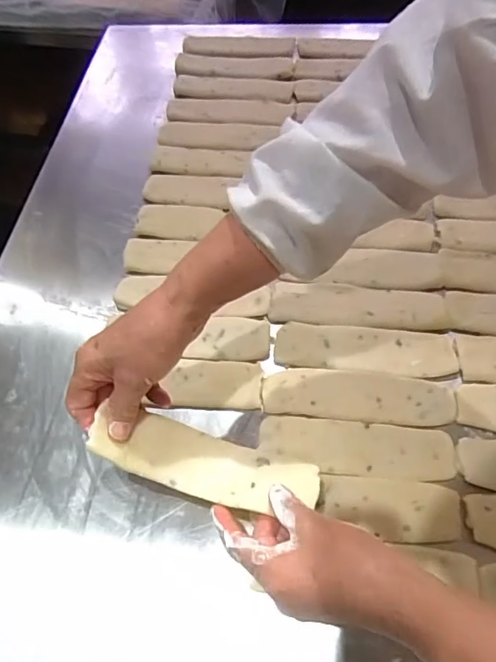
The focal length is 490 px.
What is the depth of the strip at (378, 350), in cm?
53.4
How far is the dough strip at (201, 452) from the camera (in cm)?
40.9
